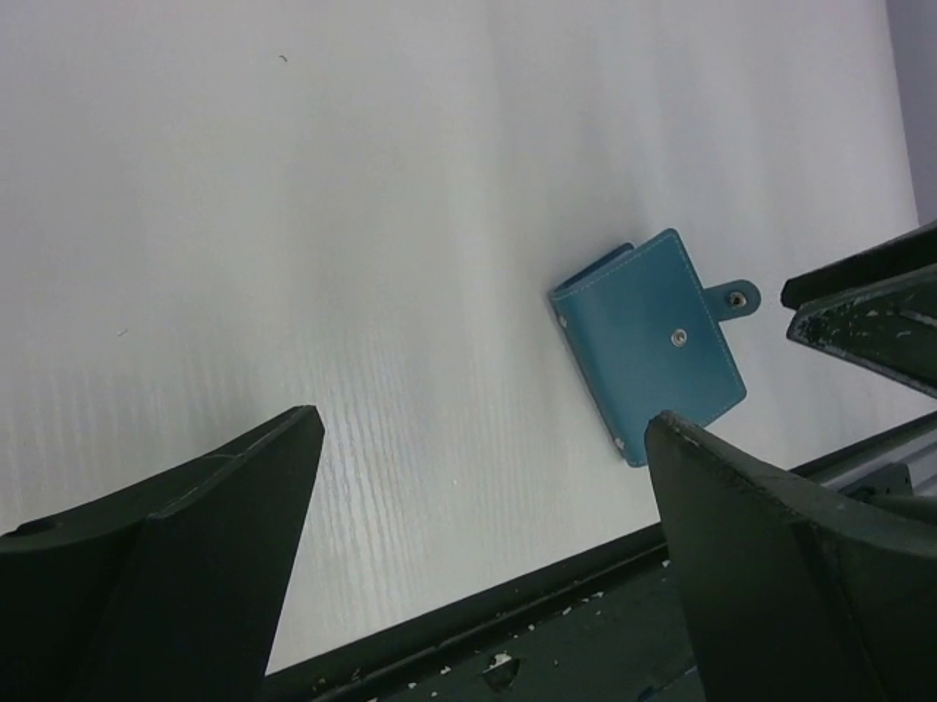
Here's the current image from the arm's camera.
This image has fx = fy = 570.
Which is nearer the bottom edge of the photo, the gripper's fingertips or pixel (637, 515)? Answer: pixel (637, 515)
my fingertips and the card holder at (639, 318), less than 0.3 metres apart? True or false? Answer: true
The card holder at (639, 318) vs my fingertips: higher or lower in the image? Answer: higher
